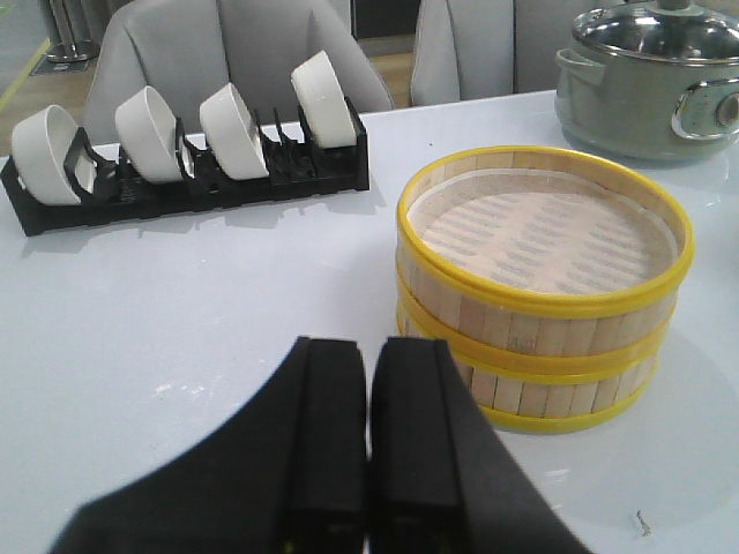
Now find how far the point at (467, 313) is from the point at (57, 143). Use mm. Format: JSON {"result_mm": 503}
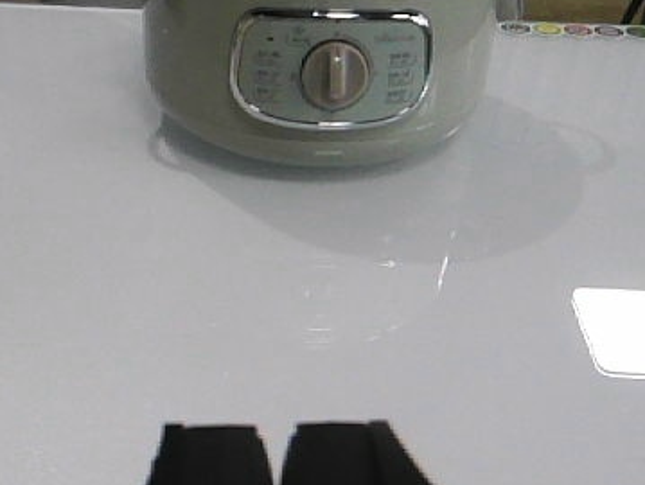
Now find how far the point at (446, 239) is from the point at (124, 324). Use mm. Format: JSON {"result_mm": 205}
